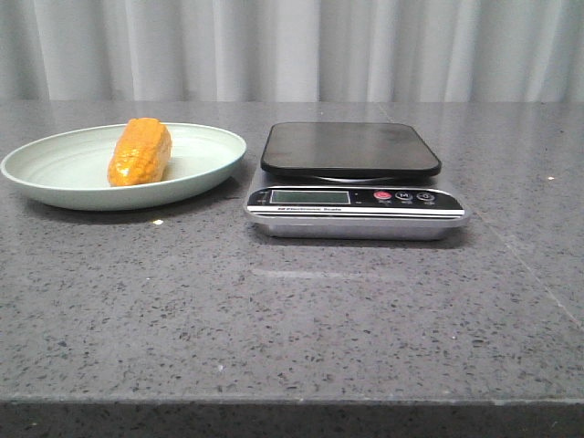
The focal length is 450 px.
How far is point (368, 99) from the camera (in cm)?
76.6
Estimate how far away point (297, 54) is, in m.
0.736
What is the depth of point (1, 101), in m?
0.780
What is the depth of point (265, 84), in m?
0.827
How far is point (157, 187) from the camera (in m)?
0.313
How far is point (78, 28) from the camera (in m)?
0.745
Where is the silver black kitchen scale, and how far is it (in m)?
(347, 181), 0.331 m
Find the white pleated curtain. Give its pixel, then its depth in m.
(51, 50), 0.735 m
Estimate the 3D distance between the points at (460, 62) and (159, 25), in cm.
49.8
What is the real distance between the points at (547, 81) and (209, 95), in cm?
58.2
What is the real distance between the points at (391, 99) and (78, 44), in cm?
54.3
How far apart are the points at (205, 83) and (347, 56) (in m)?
0.261
